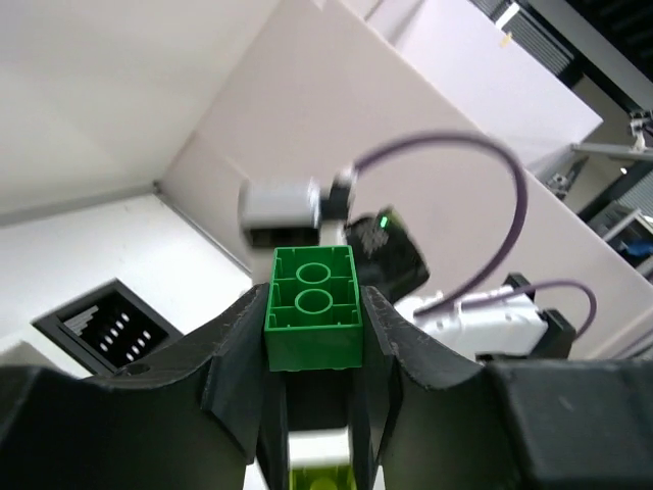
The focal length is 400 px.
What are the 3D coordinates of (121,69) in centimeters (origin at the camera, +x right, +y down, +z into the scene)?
(-28.9, -25.2, 55.0)

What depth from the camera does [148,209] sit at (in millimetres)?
808

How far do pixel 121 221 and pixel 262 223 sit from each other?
2.071ft

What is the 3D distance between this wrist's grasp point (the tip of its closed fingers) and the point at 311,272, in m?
0.009

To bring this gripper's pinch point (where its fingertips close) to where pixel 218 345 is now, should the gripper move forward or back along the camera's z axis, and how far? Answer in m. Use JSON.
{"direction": "back", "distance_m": 0.060}

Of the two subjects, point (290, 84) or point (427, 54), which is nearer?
point (290, 84)

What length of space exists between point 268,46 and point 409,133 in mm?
342

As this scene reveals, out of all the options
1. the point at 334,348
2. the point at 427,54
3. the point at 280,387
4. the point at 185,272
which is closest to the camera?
the point at 334,348

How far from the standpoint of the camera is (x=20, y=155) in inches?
20.37

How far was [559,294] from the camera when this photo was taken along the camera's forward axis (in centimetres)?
85.6

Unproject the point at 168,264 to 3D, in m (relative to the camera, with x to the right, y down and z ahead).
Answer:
(-0.292, 0.026, 0.725)

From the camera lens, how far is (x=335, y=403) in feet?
0.80

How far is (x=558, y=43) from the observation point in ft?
10.90

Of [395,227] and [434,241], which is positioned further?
[434,241]

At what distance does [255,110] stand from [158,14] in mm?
342

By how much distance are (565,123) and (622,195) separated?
7.159 feet

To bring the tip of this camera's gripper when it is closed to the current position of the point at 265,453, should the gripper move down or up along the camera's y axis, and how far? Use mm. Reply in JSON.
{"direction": "down", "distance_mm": 82}

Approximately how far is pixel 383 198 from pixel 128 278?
0.52m

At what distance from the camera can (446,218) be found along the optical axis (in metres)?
0.85

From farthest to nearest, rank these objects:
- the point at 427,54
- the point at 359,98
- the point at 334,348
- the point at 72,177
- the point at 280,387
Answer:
the point at 427,54 → the point at 359,98 → the point at 72,177 → the point at 280,387 → the point at 334,348

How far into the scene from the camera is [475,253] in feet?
2.84

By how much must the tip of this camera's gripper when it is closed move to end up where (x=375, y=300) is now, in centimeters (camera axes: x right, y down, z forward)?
(2.0, -0.1, -2.5)

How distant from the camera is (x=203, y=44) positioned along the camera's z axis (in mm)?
670

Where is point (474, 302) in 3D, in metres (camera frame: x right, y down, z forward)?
(0.155, 0.055, 0.423)

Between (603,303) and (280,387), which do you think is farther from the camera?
(603,303)

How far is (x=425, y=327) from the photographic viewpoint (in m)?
0.39

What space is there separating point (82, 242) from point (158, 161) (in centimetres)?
30.6
